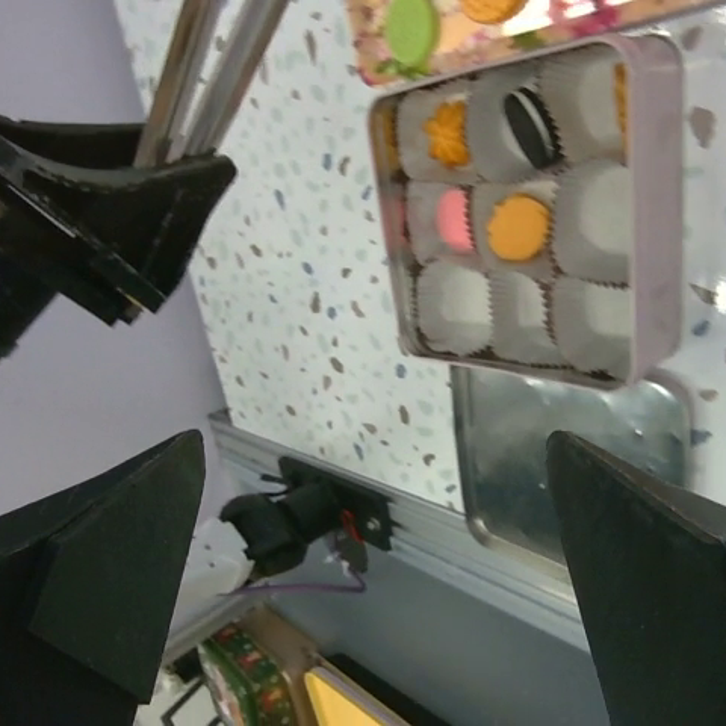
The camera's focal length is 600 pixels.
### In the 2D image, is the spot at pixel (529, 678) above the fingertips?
No.

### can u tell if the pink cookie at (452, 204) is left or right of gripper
Right, no doubt.

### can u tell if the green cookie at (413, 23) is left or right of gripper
Right, no doubt.

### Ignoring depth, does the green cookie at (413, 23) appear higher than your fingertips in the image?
Yes.

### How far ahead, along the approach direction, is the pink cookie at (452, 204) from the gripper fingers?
It's 0.276 metres.

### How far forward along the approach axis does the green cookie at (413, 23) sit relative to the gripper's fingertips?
0.350 metres or so.

